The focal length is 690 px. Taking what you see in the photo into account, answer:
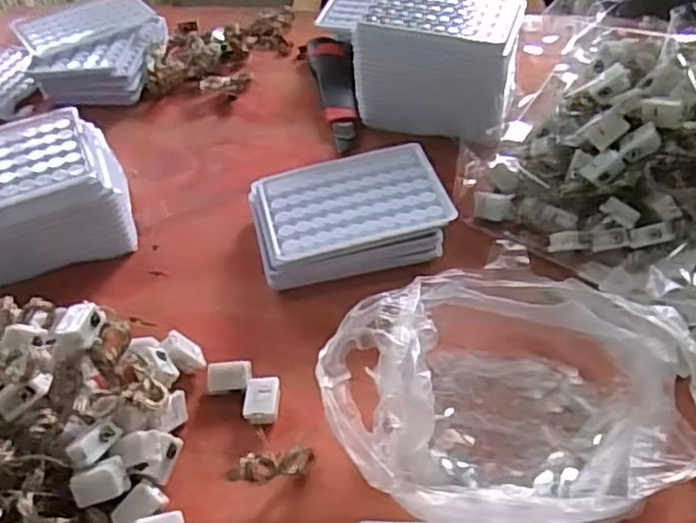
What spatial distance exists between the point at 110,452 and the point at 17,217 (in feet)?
0.626

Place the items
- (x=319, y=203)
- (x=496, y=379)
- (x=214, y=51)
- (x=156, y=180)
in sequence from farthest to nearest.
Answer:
(x=214, y=51) > (x=156, y=180) > (x=319, y=203) > (x=496, y=379)

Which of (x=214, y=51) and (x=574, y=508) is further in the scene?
(x=214, y=51)

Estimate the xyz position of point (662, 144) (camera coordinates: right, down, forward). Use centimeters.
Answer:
(22.0, -8.2, 47.9)

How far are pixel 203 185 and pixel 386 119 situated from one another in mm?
170

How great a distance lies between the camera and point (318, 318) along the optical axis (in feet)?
1.568

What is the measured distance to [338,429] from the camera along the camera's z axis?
37.3 centimetres

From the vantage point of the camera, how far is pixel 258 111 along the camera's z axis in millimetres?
664

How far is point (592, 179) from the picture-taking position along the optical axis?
0.497 m

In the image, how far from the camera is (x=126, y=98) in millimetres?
652

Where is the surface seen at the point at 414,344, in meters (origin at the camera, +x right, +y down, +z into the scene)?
(0.037, 0.047, 0.386)

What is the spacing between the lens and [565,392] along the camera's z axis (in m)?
0.432

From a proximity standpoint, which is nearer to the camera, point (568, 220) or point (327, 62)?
point (568, 220)

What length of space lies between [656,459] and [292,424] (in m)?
0.204

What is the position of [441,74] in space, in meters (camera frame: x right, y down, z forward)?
(0.077, -0.154, 0.564)

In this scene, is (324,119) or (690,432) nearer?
(690,432)

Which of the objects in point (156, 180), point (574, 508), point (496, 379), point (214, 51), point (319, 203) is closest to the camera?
point (574, 508)

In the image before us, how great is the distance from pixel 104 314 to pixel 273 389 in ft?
0.364

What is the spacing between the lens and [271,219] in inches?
19.50

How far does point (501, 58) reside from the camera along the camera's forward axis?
1.775ft

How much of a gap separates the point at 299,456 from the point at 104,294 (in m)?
0.203

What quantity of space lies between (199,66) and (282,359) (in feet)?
1.214

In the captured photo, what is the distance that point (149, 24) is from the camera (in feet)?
2.329
